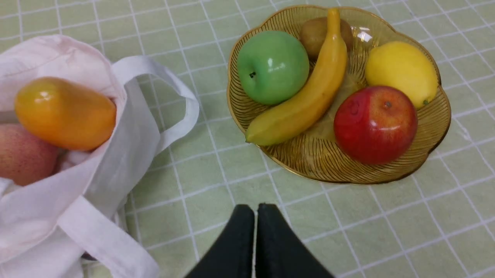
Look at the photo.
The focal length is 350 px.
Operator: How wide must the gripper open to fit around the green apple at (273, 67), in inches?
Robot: 3.1 inches
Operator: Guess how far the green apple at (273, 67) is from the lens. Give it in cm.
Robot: 36.0 centimetres
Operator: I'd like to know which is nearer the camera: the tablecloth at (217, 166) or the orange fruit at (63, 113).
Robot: the orange fruit
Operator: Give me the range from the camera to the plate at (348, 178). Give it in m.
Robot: 0.362 metres
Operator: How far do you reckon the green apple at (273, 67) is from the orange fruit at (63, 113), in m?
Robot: 0.198 metres
